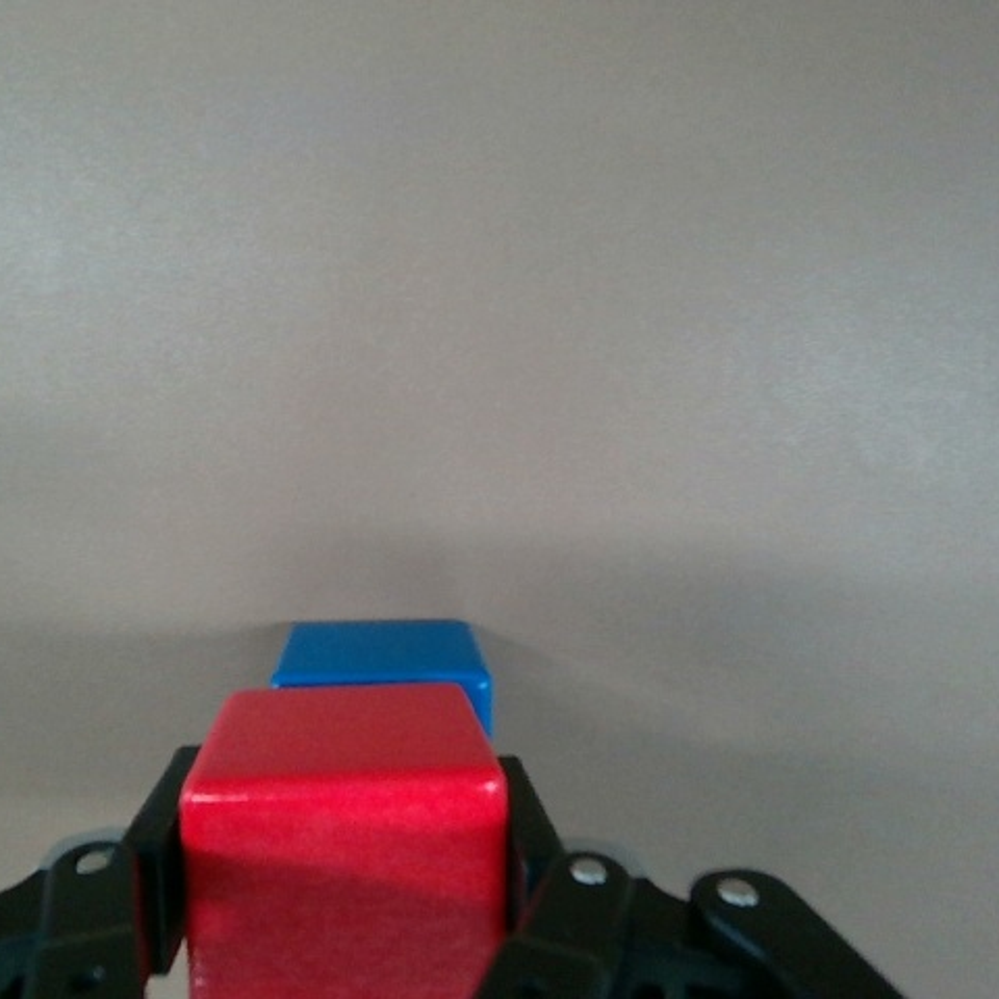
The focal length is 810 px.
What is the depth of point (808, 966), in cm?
9.3
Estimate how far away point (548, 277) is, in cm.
21.5
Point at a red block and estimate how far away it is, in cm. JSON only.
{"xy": [340, 835], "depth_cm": 12.2}
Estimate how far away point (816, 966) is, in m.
0.093
